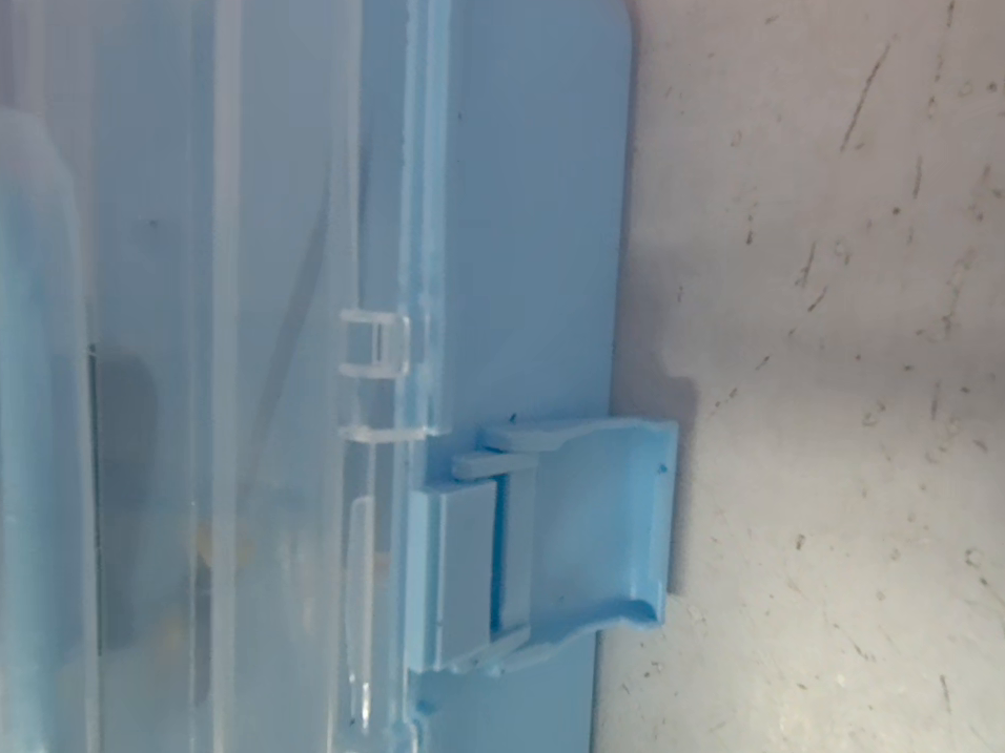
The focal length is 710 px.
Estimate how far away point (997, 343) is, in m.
0.136
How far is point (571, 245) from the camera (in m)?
0.167
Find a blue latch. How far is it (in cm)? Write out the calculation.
Position in the image: (539, 541)
Edges: (541, 423), (541, 657)
Span in the image = 657 - 423 = 234 px
Physical span ~ 4.8 cm
Distance from the camera = focal length * physical span / span in the image = 710 * 4.8 / 234 = 14.6 cm
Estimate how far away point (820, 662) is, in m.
0.160
